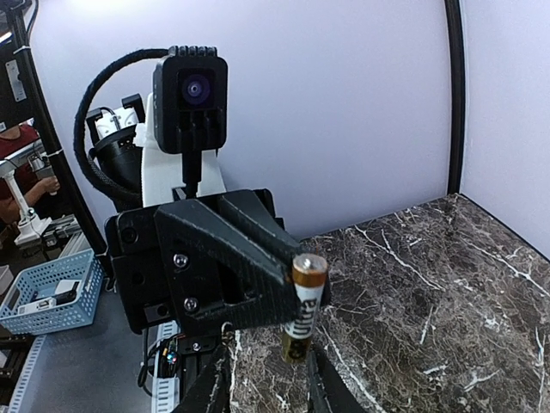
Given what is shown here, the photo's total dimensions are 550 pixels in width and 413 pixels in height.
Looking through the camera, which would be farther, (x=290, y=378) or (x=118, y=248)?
(x=290, y=378)

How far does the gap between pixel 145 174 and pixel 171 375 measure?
42.4 centimetres

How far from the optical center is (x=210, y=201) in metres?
0.15

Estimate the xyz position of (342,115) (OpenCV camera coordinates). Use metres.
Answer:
(0.173, -0.210, 0.641)

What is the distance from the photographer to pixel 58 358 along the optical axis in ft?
1.55

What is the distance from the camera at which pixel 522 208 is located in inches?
20.93

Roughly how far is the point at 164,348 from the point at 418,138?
78.2 centimetres

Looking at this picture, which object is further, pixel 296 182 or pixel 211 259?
pixel 296 182

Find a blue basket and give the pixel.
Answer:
(51,297)

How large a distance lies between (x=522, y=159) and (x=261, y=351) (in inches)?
27.64

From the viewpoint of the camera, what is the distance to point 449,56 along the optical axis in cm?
61.6

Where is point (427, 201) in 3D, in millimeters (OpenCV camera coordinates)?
(446, -15, 737)

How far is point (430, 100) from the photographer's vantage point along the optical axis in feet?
2.18

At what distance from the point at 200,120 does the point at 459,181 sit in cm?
87.9

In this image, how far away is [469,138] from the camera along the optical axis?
67.4 centimetres

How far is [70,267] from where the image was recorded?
0.68 meters

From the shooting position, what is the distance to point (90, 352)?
19.23 inches

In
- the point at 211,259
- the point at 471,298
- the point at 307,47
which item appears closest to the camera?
the point at 211,259
